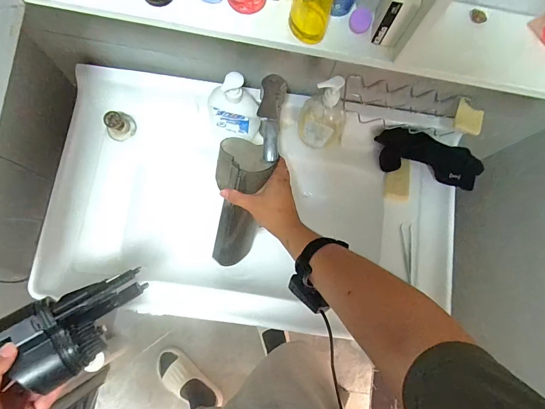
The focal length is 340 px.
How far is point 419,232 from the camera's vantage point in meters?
0.74

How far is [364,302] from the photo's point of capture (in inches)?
15.39

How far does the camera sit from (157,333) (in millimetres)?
1412

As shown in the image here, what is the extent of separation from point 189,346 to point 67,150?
3.251 ft

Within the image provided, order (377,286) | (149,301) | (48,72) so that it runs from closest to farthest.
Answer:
1. (377,286)
2. (149,301)
3. (48,72)

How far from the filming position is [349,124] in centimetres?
75.4

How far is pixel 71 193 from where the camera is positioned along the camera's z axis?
27.53 inches

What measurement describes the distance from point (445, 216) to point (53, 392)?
0.74 m

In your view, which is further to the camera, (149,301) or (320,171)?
(320,171)

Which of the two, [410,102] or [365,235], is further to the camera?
[365,235]

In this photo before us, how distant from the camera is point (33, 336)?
1.353 ft

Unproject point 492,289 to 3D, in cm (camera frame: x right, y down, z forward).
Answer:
(51.4, 19.9, 80.4)

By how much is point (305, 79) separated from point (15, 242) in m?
0.69

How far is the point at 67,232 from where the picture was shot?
689 millimetres

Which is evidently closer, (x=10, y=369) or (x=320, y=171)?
(x=10, y=369)

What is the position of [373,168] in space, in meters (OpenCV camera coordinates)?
(0.223, -0.080, 0.756)

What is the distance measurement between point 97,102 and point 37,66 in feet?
0.49

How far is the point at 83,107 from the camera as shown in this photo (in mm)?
715

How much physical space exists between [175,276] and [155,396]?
0.88 m

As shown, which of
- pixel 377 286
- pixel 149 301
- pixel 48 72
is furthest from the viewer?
pixel 48 72

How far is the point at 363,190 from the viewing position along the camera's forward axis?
0.76 meters

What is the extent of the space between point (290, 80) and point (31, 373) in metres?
0.62

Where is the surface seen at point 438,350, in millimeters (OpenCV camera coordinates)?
(143, 125, 296)
